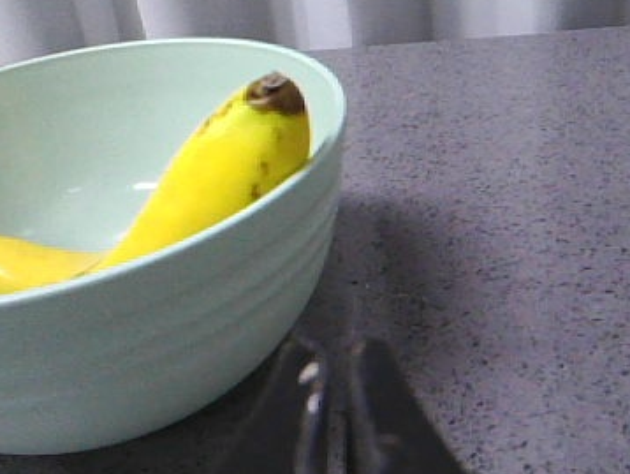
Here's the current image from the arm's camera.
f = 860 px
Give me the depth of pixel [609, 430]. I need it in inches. 10.9
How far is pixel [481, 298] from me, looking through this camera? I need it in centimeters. 34.3
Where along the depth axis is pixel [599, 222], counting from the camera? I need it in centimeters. 37.9
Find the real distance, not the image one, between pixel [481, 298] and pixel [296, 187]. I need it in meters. 0.129
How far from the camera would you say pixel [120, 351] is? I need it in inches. 9.2
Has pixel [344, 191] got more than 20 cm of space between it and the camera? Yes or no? yes
